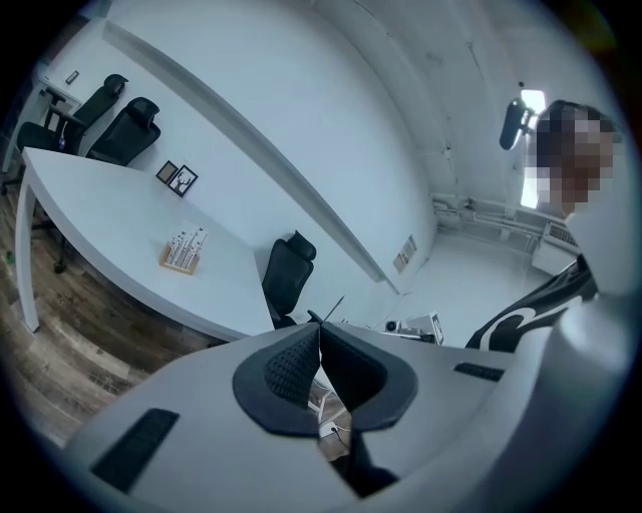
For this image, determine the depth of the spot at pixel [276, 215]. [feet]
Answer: 3.9 ft
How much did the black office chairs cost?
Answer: I can't tell the chairs' price from the photo.
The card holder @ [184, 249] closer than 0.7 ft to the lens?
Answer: No
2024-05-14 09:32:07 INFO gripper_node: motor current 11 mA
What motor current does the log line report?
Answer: 11 mA
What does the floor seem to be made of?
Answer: Wood or wood-look planks
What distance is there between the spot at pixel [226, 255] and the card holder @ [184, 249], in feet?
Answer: 1.1 ft
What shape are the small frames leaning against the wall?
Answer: Rectangular
